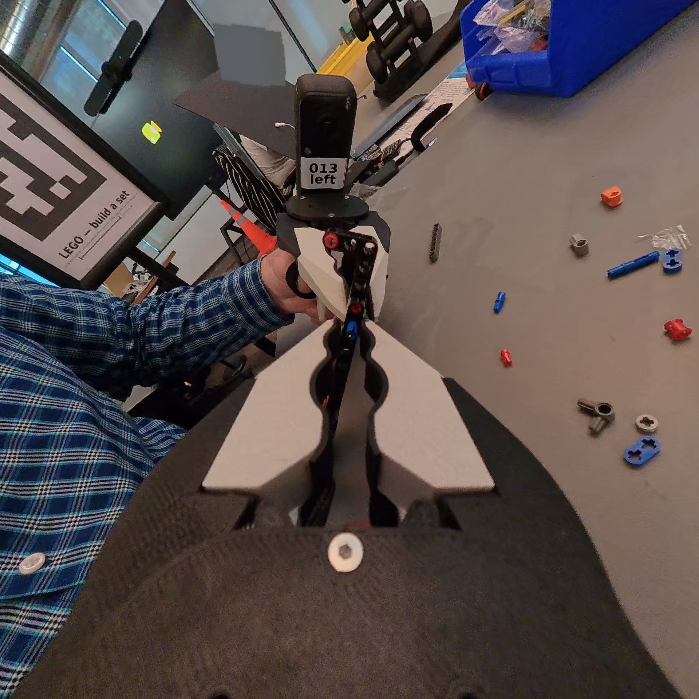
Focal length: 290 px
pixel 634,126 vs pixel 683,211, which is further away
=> Pixel 634,126 is farther.
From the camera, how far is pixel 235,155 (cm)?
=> Its depth is about 167.0 centimeters.
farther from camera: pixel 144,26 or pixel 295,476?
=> That would be pixel 144,26.
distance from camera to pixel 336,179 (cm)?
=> About 26.2 centimeters.
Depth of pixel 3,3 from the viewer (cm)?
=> I'd estimate 269.7 centimeters.
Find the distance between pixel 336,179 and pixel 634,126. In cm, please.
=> Best guess: 24.9 centimeters.
